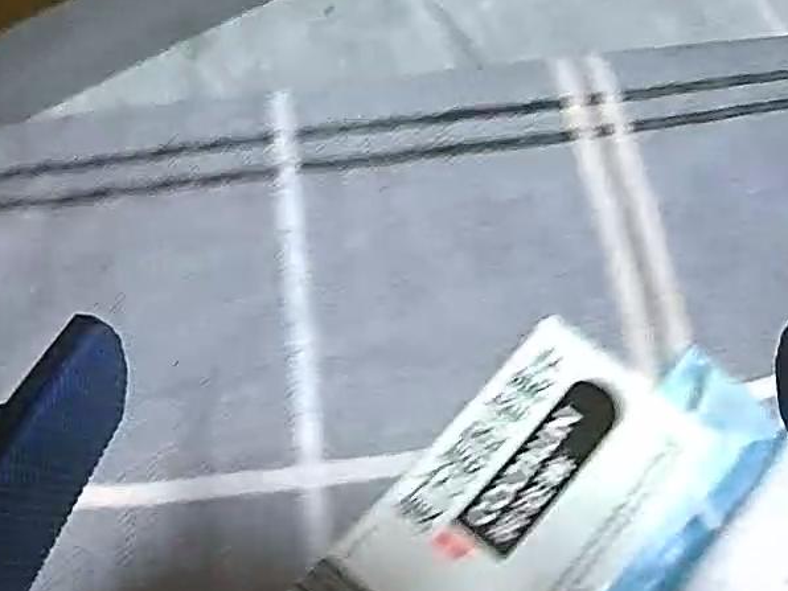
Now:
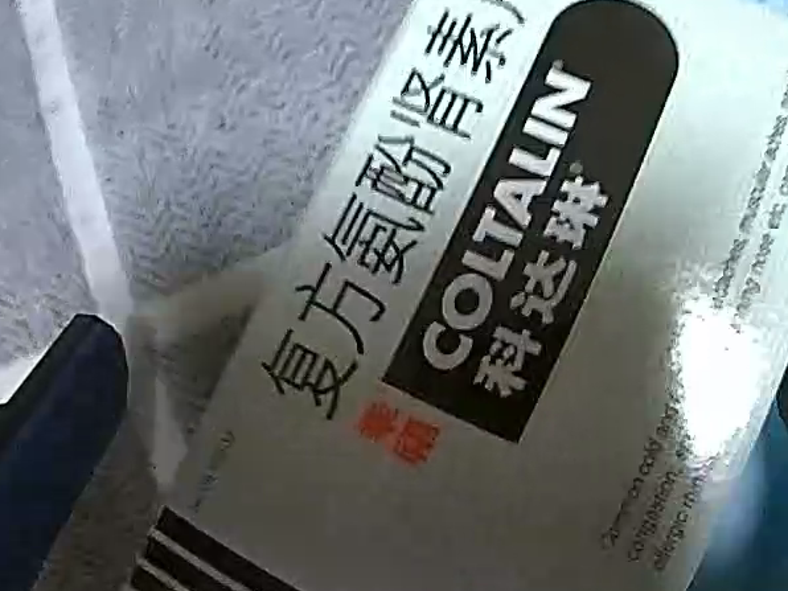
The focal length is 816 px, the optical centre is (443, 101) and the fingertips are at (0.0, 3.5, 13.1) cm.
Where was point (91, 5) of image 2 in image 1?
[327, 302]
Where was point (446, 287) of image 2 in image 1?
[489, 490]
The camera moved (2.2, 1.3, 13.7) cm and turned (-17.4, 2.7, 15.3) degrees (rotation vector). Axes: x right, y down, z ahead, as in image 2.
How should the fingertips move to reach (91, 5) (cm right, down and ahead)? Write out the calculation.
Match in image 1: (327, 302)
Lens distortion: too large to triangulate
Depth by eye ~ 14.2 cm
Right of the camera ~ -6.6 cm
Down from the camera ~ -1.8 cm
From the fingertips = (right, down, depth) - fingertips = (-6.6, -1.8, 14.2) - (0.0, 3.5, 13.1) = (-6.6, -5.3, 1.1) cm
Would the fingertips close on that exact spot? no
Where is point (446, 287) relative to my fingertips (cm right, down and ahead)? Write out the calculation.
Match in image 1: (489, 490)
Lens distortion: too large to triangulate
Depth by eye ~ 10.6 cm
Right of the camera = (x - centre x) * depth / focal length = (446 - 443) * 10.6 / 816 = 0.0 cm
Down from the camera = (y - centre y) * depth / focal length = (287 - 101) * 10.6 / 816 = 2.4 cm
From the fingertips = (right, down, depth) - fingertips = (0.0, 2.4, 10.6) - (0.0, 3.5, 13.1) = (0.0, -1.1, -2.5) cm
Would the fingertips close on that exact spot? maybe
